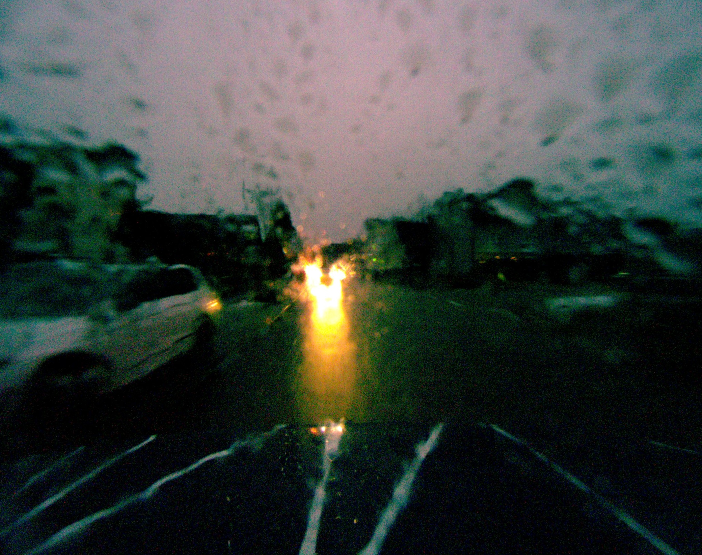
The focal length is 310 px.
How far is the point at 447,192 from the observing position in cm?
3967

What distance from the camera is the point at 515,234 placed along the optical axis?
117 ft

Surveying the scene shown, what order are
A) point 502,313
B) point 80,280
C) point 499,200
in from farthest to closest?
point 499,200 → point 502,313 → point 80,280

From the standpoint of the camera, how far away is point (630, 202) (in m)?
11.4

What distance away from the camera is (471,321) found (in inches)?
334

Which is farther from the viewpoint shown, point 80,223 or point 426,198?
point 426,198

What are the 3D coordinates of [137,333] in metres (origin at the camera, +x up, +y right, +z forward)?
(-0.64, -2.46, 3.44)

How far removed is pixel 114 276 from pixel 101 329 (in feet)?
2.40

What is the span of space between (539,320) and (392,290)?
1171cm

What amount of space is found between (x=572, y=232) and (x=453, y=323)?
37.8 meters

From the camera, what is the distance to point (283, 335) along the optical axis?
768 cm

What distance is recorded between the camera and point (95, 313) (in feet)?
9.78

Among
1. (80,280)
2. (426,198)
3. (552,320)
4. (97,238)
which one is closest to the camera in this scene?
(80,280)

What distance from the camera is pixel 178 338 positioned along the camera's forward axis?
4.25m

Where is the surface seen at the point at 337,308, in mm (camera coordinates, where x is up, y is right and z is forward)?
(-1215, -579, 12180)

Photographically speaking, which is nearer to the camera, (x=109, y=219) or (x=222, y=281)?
(x=222, y=281)

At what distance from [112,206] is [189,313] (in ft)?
86.6

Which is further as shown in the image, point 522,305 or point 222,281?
point 222,281

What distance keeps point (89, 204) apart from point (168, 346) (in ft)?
81.2

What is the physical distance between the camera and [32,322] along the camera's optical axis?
238 centimetres

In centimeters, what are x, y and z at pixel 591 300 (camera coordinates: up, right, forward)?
(-79, 838, 1117)

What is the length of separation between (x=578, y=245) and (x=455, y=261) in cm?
1402

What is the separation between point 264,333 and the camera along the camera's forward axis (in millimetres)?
7940
